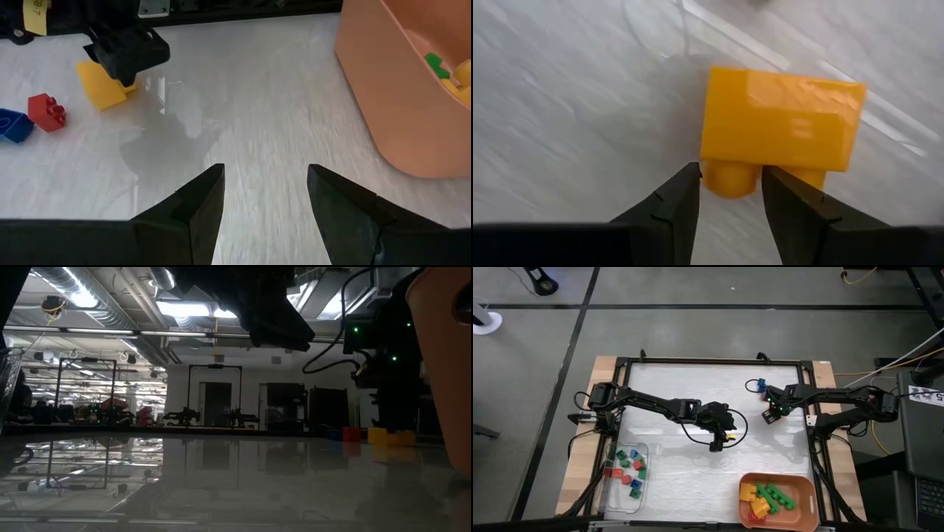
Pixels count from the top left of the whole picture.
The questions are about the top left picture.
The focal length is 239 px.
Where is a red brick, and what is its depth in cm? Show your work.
Position in the image: (48, 112)
Opposite edges: (35, 124), (56, 101)
Span in the image = √((56 - 35)² + (124 - 101)²) = 31 px
Physical span ≈ 3.5 cm
Depth = focal length · physical span / span in the image = 239 · 3.5 / 31 = 27.0 cm
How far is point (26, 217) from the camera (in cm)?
24.0
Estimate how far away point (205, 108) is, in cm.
30.9
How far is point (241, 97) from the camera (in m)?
0.318
